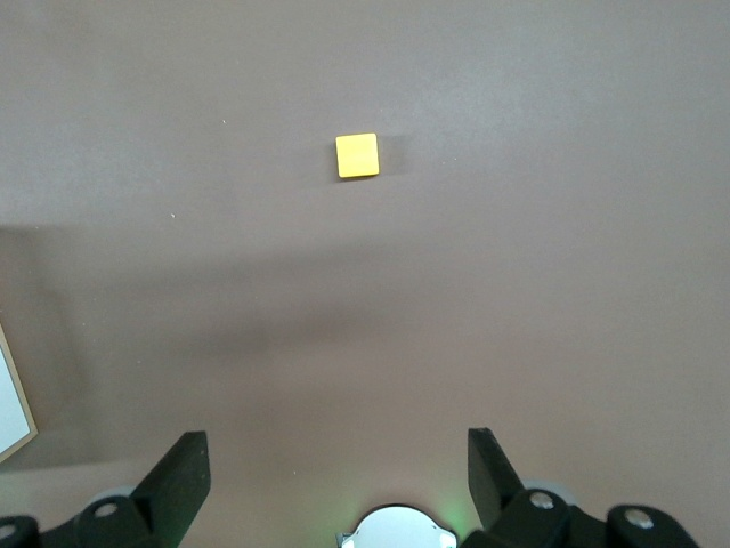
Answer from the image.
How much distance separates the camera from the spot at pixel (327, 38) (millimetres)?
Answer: Around 555 mm.
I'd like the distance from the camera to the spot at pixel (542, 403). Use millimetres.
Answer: Around 657 mm.
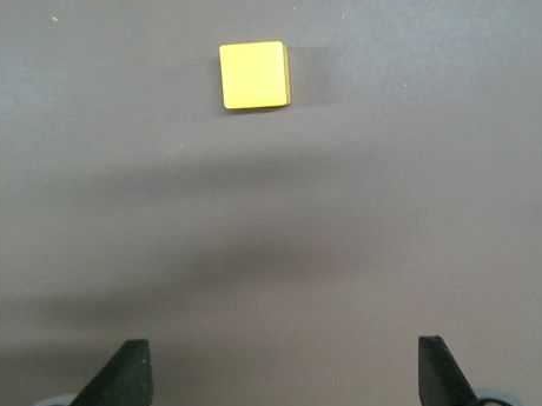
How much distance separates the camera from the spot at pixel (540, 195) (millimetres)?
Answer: Around 391 mm.
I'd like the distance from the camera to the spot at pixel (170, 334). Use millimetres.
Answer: Around 467 mm.
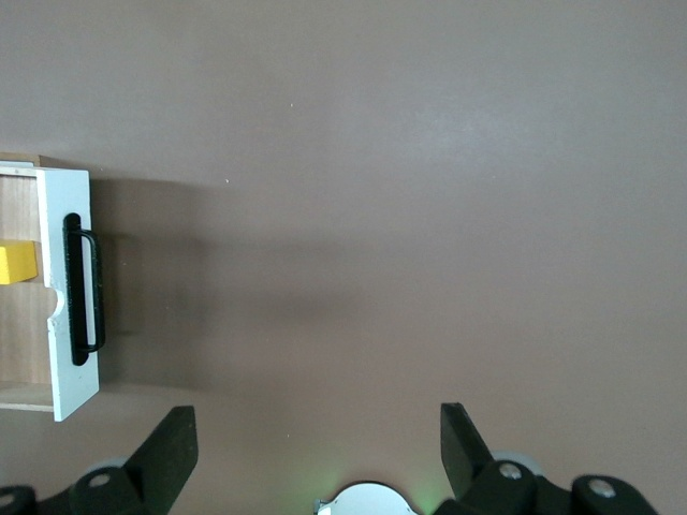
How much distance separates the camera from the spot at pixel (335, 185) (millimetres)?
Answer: Around 622 mm.
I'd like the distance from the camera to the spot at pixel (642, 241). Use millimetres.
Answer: Around 597 mm.
